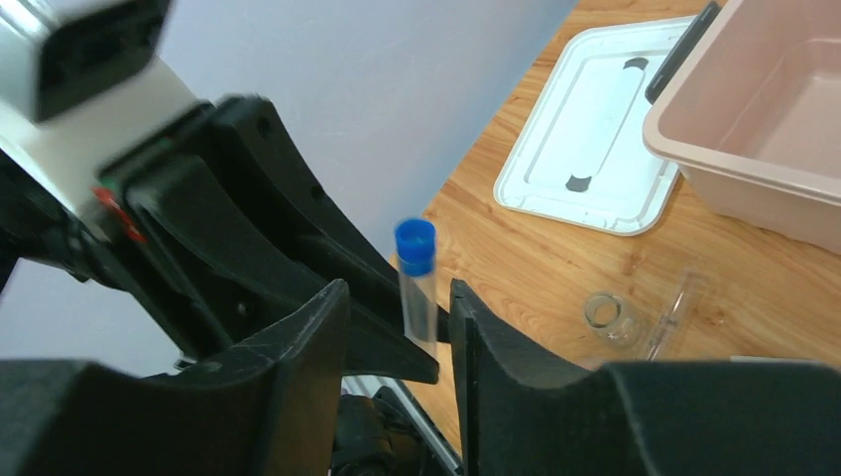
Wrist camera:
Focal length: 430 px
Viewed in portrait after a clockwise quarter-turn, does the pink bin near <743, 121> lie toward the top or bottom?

bottom

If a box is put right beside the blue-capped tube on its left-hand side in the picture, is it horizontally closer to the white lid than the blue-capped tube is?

no

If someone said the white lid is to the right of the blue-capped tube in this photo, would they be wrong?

no

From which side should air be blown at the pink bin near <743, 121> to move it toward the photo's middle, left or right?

right

